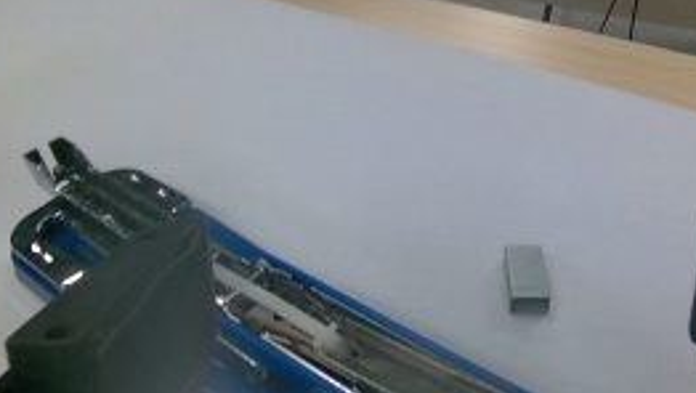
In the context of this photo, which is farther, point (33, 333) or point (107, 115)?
point (107, 115)

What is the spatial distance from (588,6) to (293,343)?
1.390 m

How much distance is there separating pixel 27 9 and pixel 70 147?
0.287 m

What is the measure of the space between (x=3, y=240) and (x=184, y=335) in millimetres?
193

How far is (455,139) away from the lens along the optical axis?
0.260 metres

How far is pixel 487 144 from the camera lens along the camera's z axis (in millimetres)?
255

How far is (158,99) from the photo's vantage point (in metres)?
0.317

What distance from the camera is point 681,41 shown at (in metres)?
1.249

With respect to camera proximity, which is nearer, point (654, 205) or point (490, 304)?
point (490, 304)

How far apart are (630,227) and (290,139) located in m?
0.153

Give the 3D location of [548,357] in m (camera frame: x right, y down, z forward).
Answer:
(0.061, 0.049, 0.169)

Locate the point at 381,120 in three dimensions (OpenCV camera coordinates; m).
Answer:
(0.017, -0.036, 0.278)

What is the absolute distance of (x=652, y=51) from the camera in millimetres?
349

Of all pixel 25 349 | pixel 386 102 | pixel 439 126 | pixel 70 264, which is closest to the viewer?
pixel 25 349

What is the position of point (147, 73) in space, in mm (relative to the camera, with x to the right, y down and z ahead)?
(-114, -71, 342)

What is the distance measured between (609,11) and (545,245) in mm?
1285

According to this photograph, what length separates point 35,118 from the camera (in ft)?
1.033

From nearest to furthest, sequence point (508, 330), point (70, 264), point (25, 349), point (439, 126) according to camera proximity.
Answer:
point (25, 349) < point (508, 330) < point (70, 264) < point (439, 126)

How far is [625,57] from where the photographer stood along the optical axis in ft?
1.138

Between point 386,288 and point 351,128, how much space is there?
0.101 metres

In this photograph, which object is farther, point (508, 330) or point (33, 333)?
point (508, 330)

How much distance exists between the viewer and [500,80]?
295 mm

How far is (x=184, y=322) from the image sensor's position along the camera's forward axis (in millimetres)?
84
